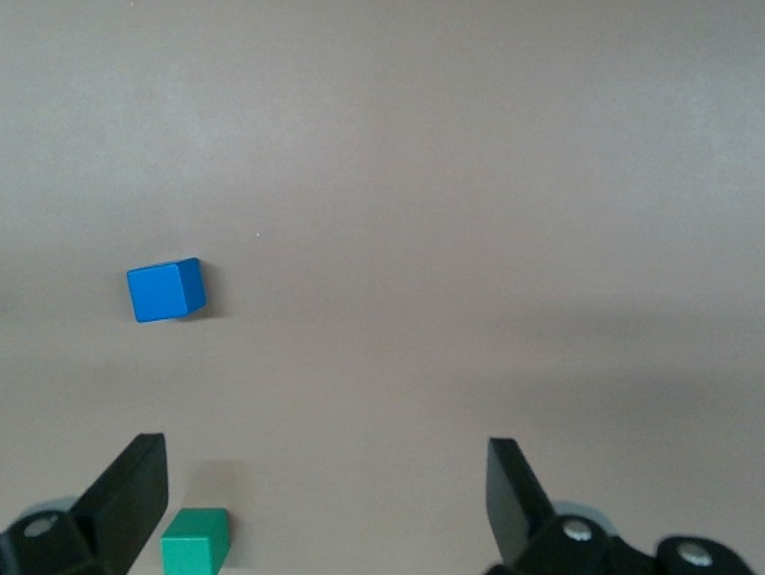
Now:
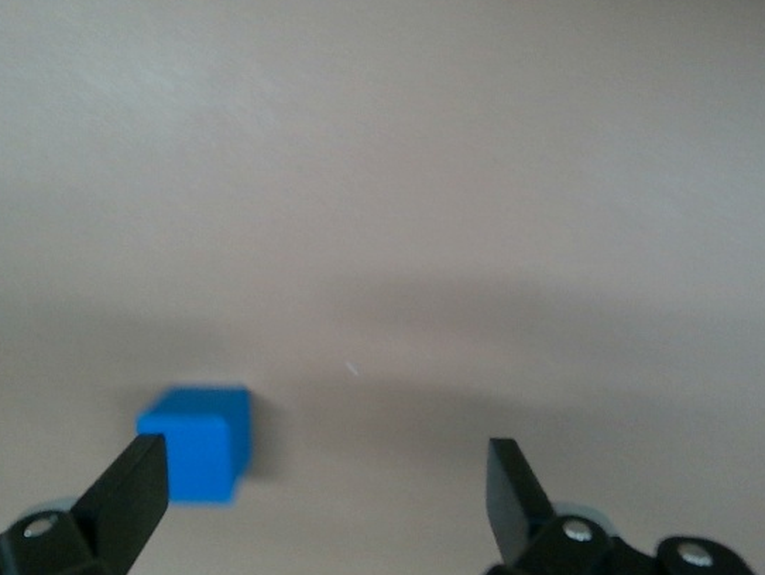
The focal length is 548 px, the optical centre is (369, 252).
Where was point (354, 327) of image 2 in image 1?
[254, 209]
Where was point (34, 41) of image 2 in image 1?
[37, 72]
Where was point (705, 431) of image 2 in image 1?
[489, 239]
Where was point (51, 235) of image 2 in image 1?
[65, 186]
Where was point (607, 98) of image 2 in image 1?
[380, 38]
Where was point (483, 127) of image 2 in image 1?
[308, 71]
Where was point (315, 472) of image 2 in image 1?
[247, 307]
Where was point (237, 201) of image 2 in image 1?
[170, 144]
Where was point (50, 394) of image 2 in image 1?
[80, 285]
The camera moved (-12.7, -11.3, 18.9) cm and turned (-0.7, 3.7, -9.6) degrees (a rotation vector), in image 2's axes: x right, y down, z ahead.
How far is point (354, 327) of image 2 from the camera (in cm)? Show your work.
Same point in image 1: (254, 209)
Lens distortion: small
With the camera's turn undone = (254, 209) rotated by (0.7, -3.7, 9.6) degrees = (226, 180)
Parallax in y = 180 − 327 = -147 px
Pixels from centre = 180 − 252 = -72 px
Depth = (focal length × move down − pixels from centre × move ahead) / parallax = (548 × (-11.3) − (-72) × 18.9) / (-147) = (-6192.4 − (-1360.8)) / (-147) = -4831.6 / (-147) = 32.9 cm
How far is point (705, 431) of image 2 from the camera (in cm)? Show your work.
Same point in image 1: (489, 239)
Lens distortion: small
With the camera's turn undone = (489, 239) rotated by (0.7, -3.7, 9.6) degrees = (454, 250)
Parallax in x = 454 − 705 = -251 px
Pixels from centre = 454 − 369 = 85 px
Depth = (focal length × move right − pixels from centre × move ahead) / parallax = (548 × (-12.7) − 85 × 18.9) / (-251) = (-6959.6 − 1606.5) / (-251) = -8566.1 / (-251) = 34.1 cm
